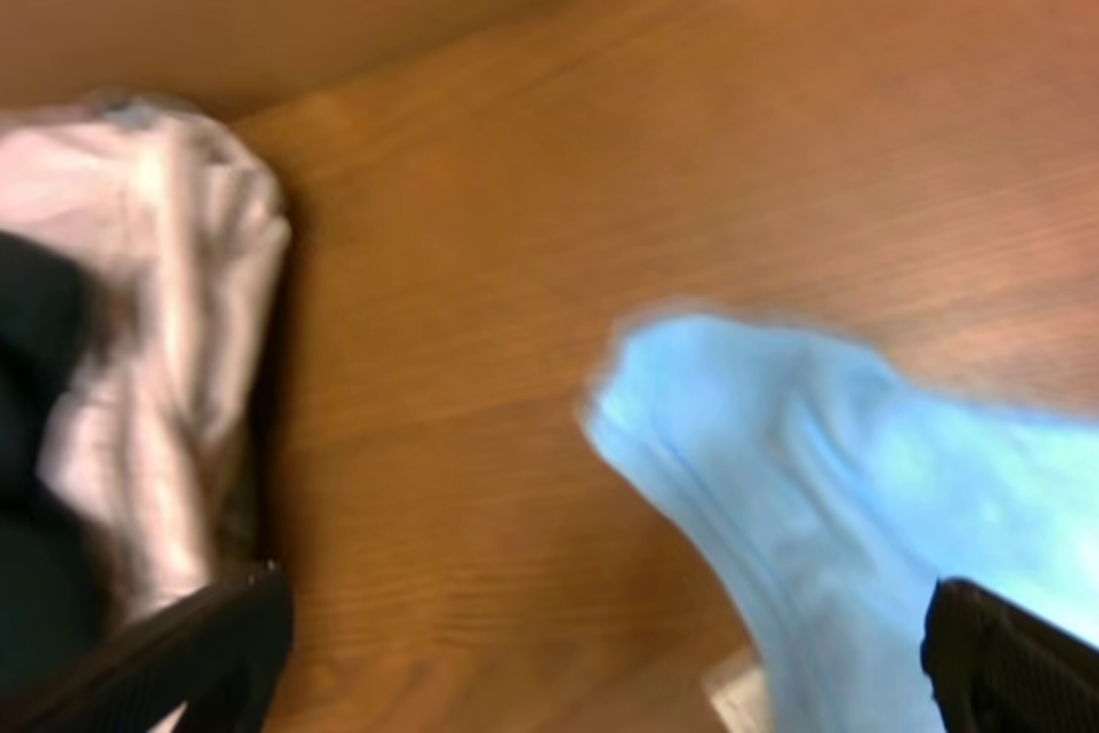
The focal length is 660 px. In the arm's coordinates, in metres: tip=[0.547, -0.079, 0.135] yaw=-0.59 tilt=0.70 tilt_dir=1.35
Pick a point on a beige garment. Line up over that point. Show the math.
Beige garment: at (131, 186)
Going straight down, the gripper lands at: (727, 543)
Offset right in the image ≈ -0.205 m
Offset up in the image ≈ 0.124 m
Image right, in the arm's axes = (cos(yaw), sin(yaw)) = (cos(-0.59), sin(-0.59)) = (0.831, -0.556)
Image up, in the arm's axes = (-sin(yaw), cos(yaw)) = (0.556, 0.831)
Move = offset right × image right + offset up × image up = -0.205 × (0.831, -0.556) + 0.124 × (0.556, 0.831) = (-0.101, 0.217) m
Target = tip + move = (0.547, -0.079) + (-0.101, 0.217) = (0.446, 0.138) m
Distance to move = √((-0.101)² + 0.217²) = 0.239 m
Lined up before moving (within 0.02 m)? 0.239 ≥ 0.02, so no
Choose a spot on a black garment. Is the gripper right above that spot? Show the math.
Black garment: at (31, 591)
Going straight down, the gripper lands at: (727, 543)
Offset right in the image ≈ -0.175 m
Offset up in the image ≈ -0.012 m
Image right, in the arm's axes = (cos(yaw), sin(yaw)) = (cos(-0.59), sin(-0.59)) = (0.831, -0.556)
Image up, in the arm's axes = (-sin(yaw), cos(yaw)) = (0.556, 0.831)
Move = offset right × image right + offset up × image up = -0.175 × (0.831, -0.556) + (-0.012) × (0.556, 0.831) = (-0.152, 0.087) m
Target = tip + move = (0.547, -0.079) + (-0.152, 0.087) = (0.395, 0.008) m
Distance to move = √((-0.152)² + 0.087²) = 0.175 m
Lined up (within 0.02 m)? 0.175 ≥ 0.02, so no
